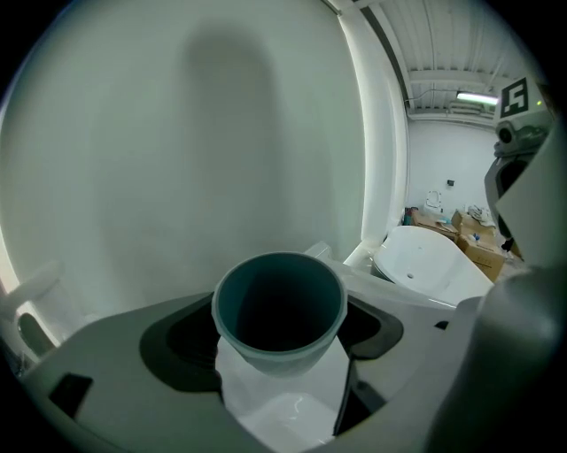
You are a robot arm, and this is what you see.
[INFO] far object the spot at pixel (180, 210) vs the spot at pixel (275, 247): the spot at pixel (275, 247)
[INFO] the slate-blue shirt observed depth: not in view
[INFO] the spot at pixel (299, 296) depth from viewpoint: 9.7 centimetres
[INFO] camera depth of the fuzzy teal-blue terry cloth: fuzzy teal-blue terry cloth not found
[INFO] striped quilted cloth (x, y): no striped quilted cloth visible
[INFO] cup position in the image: (278, 304)
